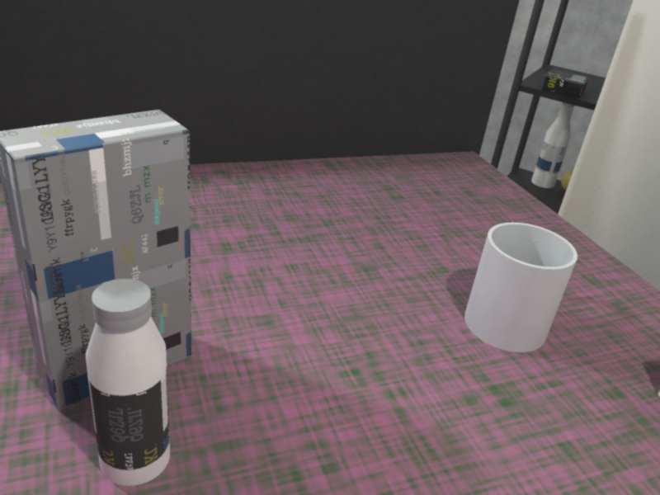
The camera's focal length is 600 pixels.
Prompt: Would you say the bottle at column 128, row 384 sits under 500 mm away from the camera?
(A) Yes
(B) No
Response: (A) Yes

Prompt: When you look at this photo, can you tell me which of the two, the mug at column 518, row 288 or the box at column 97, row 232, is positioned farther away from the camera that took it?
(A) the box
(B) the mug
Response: (B) the mug

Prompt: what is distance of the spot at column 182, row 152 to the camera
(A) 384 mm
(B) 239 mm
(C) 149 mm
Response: (A) 384 mm

